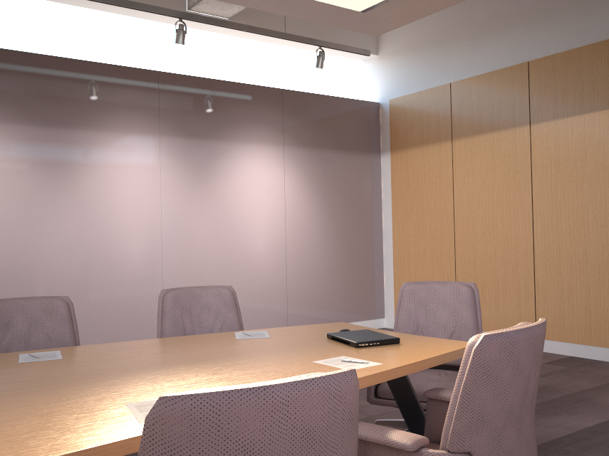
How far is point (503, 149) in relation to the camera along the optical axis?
6.83m

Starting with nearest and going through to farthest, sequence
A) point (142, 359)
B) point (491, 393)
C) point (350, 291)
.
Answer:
1. point (491, 393)
2. point (142, 359)
3. point (350, 291)

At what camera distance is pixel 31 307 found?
3442 mm

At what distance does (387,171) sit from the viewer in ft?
27.5

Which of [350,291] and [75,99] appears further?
[350,291]

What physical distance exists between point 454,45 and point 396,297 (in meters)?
3.24

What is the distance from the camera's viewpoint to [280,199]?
7.56 meters

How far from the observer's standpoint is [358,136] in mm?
8281

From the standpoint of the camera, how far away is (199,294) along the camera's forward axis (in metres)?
3.91

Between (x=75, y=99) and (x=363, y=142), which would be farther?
(x=363, y=142)

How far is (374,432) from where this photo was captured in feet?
6.56

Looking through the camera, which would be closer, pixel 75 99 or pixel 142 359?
pixel 142 359

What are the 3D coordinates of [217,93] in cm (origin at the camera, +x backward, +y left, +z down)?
(-712, 97, -151)

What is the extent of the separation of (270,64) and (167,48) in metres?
1.35

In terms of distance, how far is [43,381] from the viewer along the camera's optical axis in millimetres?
2293

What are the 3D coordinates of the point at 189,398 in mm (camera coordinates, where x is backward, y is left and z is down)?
(-1223, 220, 327)

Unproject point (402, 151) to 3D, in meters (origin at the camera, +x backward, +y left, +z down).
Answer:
(-8.15, -1.27, -1.00)

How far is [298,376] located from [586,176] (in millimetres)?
5463

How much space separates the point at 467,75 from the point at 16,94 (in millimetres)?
4767

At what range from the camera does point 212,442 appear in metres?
1.24

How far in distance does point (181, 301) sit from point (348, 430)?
2.55 meters

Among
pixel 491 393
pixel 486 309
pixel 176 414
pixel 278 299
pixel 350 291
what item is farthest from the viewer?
pixel 350 291

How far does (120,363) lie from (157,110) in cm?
458
